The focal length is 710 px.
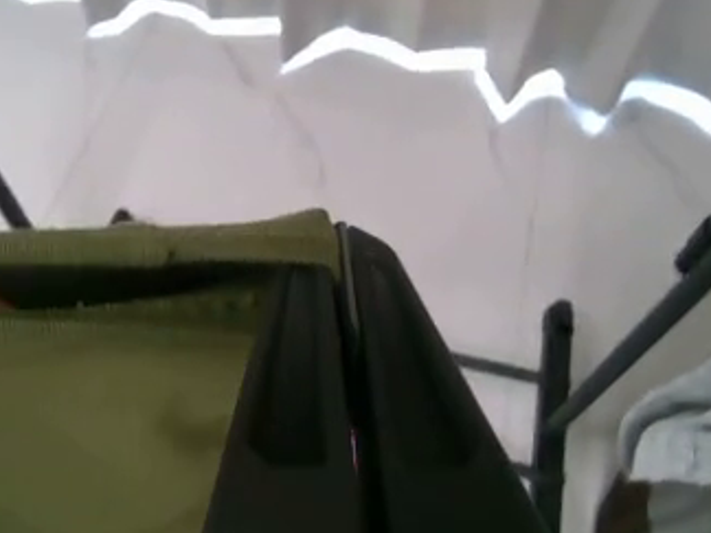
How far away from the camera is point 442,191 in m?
1.252

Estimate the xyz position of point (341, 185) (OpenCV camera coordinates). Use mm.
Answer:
(-29, -142, 1246)

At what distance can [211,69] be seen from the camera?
135.8 centimetres

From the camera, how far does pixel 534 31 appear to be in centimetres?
122.9

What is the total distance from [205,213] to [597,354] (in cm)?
66.1

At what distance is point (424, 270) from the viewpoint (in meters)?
1.172

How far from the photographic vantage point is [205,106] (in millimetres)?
1315

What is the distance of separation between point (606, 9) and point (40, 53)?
104.5 centimetres

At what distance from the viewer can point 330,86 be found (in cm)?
135.0

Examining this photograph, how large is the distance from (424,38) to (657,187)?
0.488 meters

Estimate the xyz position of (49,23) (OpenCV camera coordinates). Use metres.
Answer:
(-0.628, -0.501, 1.395)

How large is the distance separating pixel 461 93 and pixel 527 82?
11.7 cm

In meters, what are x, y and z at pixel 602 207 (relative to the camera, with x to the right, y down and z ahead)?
(0.411, -0.101, 1.255)

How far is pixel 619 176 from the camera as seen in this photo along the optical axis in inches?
50.65

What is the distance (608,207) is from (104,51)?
0.987 metres

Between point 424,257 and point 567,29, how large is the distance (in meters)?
0.465

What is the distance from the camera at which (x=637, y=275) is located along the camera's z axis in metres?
1.197

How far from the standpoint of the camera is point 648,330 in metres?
0.749
